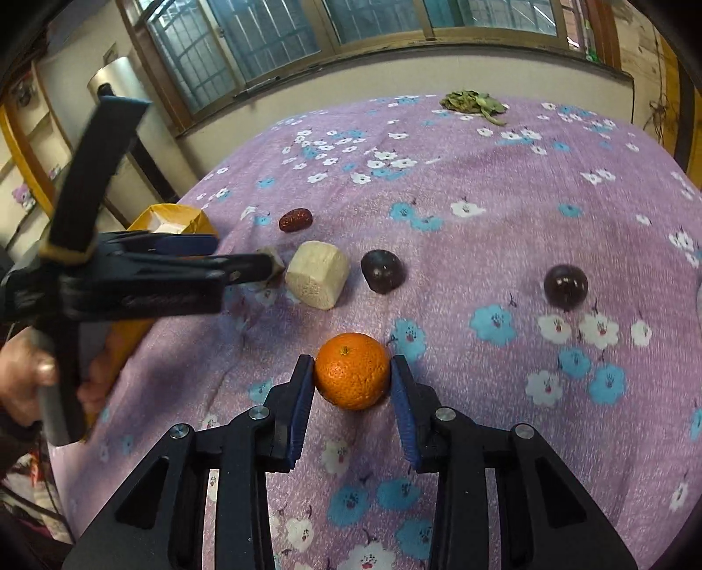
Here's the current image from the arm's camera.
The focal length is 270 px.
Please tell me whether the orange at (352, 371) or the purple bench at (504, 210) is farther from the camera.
purple bench

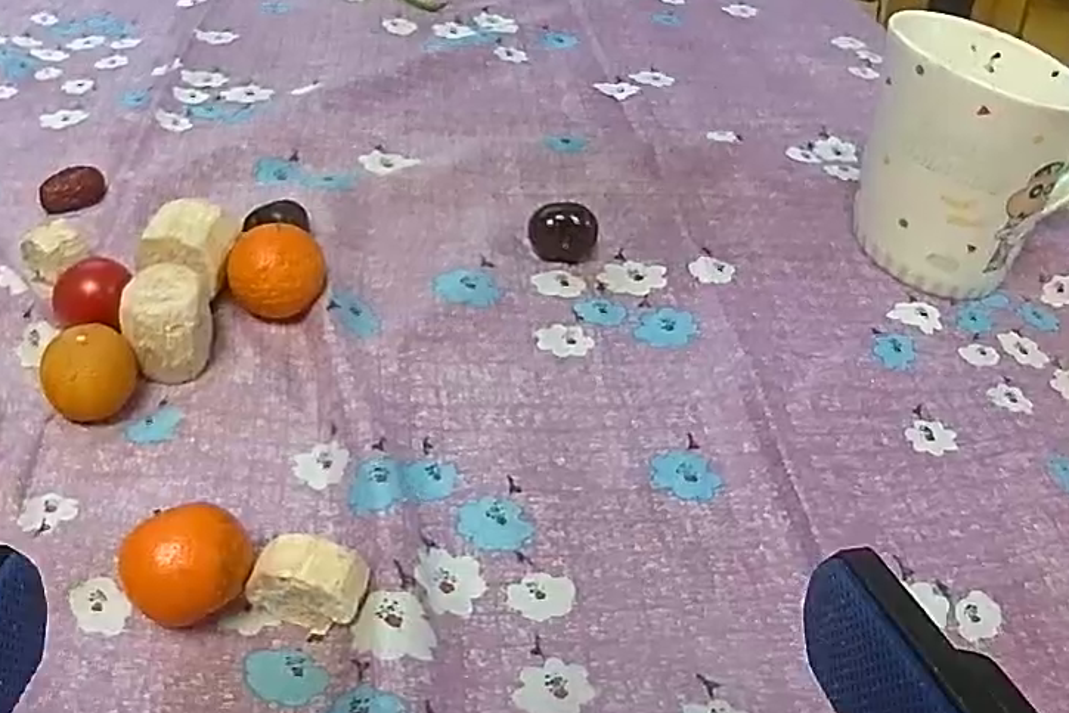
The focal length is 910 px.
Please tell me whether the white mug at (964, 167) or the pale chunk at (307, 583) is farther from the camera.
white mug

